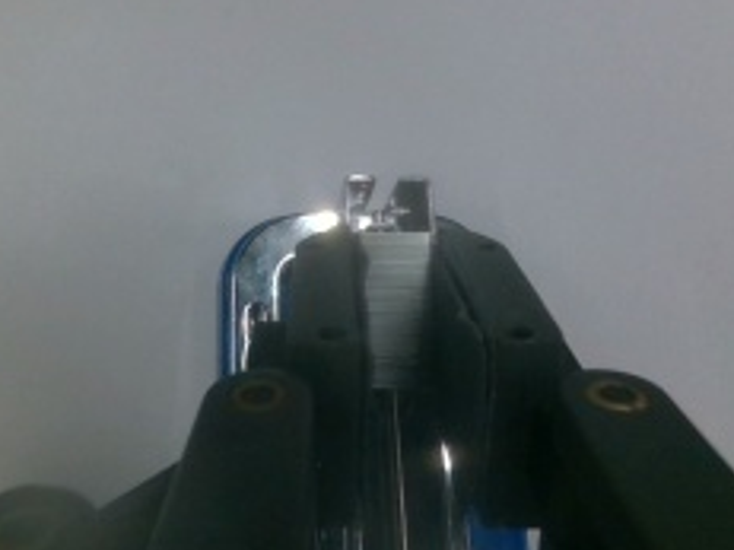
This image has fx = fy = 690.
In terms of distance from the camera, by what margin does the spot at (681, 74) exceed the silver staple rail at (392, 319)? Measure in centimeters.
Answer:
Around 8.8cm deeper.
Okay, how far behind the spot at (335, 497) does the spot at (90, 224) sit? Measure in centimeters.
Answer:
Close to 7.5cm.
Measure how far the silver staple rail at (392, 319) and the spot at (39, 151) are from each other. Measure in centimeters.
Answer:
Around 10.3cm.
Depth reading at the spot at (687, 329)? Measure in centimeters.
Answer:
The depth is 16.0cm.
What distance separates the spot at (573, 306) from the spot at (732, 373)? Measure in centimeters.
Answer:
My estimate is 3.8cm.
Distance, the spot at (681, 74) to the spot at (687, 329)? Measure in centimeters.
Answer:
approx 7.0cm
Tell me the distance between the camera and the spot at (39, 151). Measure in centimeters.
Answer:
It's 15.2cm away.
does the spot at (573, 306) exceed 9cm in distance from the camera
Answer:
Yes
